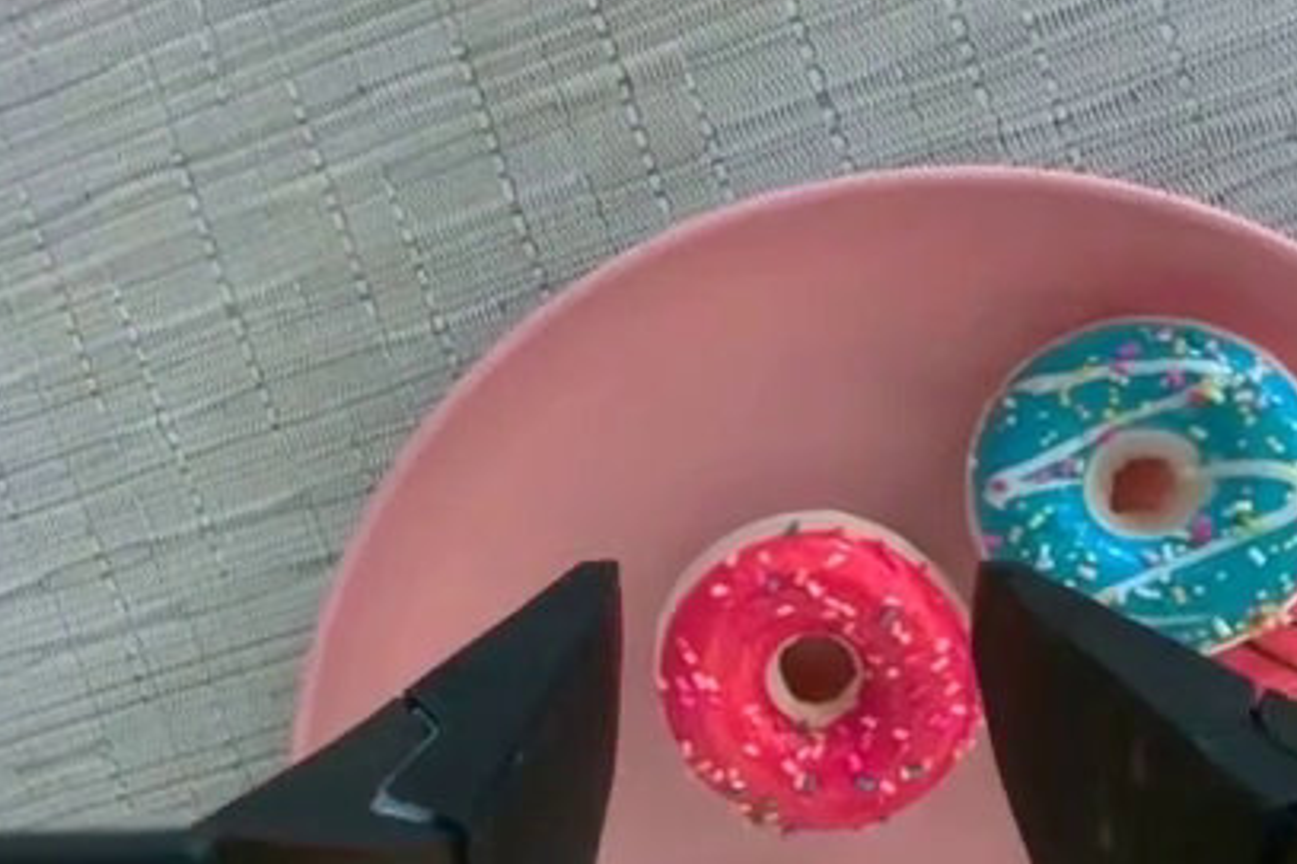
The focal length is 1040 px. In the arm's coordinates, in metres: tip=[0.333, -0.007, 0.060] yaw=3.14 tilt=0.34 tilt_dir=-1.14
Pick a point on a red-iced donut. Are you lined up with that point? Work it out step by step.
Red-iced donut: at (814, 658)
Spot straight below the gripper: (838, 558)
Gap right in the image: about -0.004 m
Gap up in the image: about -0.016 m
Image right, in the arm's axes = (cos(yaw), sin(yaw)) = (cos(3.14), sin(3.14)) = (-1.000, 0.002)
Image up, in the arm's axes = (-sin(yaw), cos(yaw)) = (-0.002, -1.000)
Move = gap right * image right + gap up * image up = -0.004 * (-1.000, 0.002) + (-0.016) * (-0.002, -1.000) = (0.004, 0.016) m
Target = tip + move = (0.333, -0.007) + (0.004, 0.016) = (0.337, 0.009) m
Length of the move = sqrt(0.004^2 + 0.016^2) = 0.016 m
Lined up (within 0.02 m)? 0.016 < 0.02, so yes
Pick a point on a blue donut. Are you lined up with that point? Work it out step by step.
Blue donut: at (1148, 393)
Spot straight below the gripper: (838, 558)
Gap right in the image: about 0.042 m
Gap up in the image: about 0.024 m
Image right, in the arm's axes = (cos(yaw), sin(yaw)) = (cos(3.14), sin(3.14)) = (-1.000, 0.002)
Image up, in the arm's axes = (-sin(yaw), cos(yaw)) = (-0.002, -1.000)
Move = gap right * image right + gap up * image up = 0.042 * (-1.000, 0.002) + 0.024 * (-0.002, -1.000) = (-0.042, -0.024) m
Target = tip + move = (0.333, -0.007) + (-0.042, -0.024) = (0.291, -0.031) m
Length of the move = sqrt((-0.042)^2 + (-0.024)^2) = 0.048 m
Lined up (within 0.02 m)? 0.048 >= 0.02, so no
